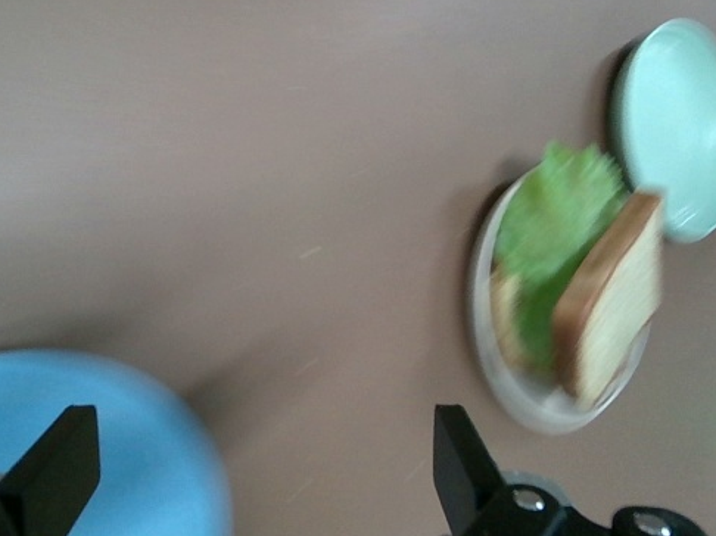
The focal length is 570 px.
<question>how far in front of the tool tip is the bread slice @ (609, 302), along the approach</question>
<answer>0.207 m</answer>
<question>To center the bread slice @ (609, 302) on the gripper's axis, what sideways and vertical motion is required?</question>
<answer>right by 0.210 m, down by 0.022 m</answer>
